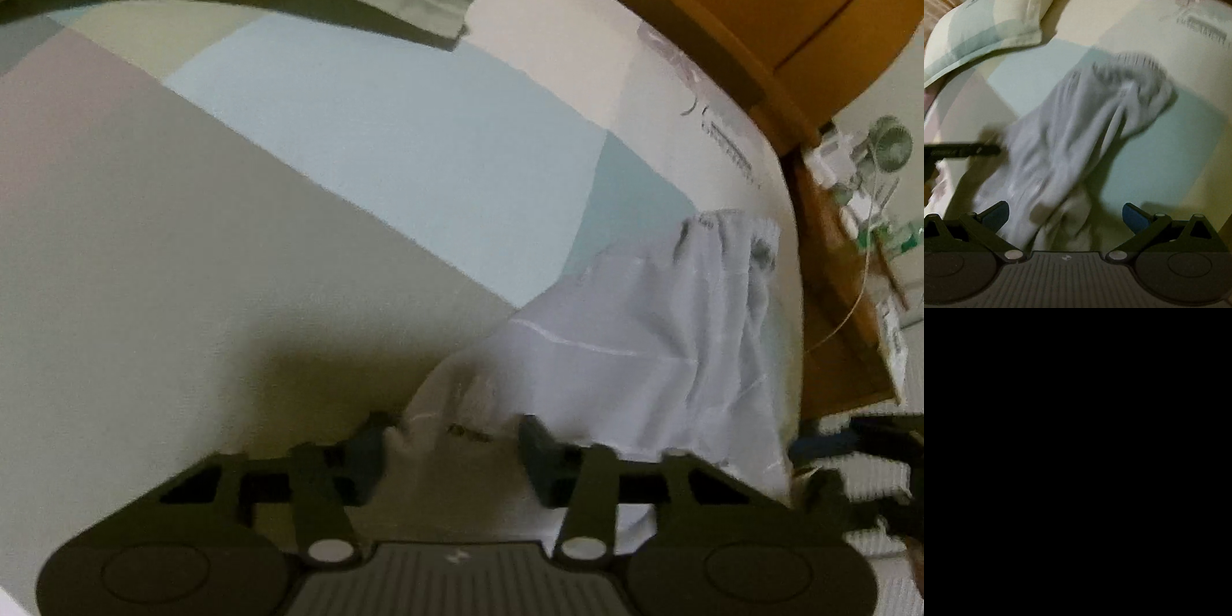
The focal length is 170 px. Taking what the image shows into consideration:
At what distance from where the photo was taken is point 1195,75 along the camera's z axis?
0.581 feet

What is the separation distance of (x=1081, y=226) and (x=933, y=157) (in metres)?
0.208

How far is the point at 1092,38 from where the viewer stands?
271mm

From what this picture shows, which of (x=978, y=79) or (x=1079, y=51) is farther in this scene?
(x=978, y=79)

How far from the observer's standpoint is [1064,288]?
4.1 cm

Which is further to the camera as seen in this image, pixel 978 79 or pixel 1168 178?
pixel 978 79

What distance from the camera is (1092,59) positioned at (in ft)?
0.837

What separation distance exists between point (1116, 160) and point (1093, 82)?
0.089 m

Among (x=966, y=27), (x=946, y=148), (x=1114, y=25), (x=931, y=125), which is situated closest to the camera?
(x=946, y=148)

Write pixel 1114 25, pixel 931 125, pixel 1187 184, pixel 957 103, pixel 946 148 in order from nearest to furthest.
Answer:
pixel 1187 184 → pixel 946 148 → pixel 1114 25 → pixel 957 103 → pixel 931 125

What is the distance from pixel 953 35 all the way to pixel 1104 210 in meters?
0.629

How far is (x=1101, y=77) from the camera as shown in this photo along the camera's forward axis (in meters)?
0.173

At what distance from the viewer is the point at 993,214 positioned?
0.097m

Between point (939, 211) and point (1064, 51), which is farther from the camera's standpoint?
point (939, 211)

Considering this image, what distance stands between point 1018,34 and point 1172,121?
0.354 m

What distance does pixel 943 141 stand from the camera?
416mm

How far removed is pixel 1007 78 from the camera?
1.133 ft

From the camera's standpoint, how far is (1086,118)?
0.557 feet

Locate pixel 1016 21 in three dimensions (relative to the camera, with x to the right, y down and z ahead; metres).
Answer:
(-0.128, -0.293, 0.291)

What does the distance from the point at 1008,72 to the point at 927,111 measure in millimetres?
641

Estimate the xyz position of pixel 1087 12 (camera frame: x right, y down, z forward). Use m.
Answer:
(0.028, -0.322, 0.307)

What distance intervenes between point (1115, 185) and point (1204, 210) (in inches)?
4.14

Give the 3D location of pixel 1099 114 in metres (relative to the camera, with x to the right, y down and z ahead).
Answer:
(0.021, -0.038, 0.169)
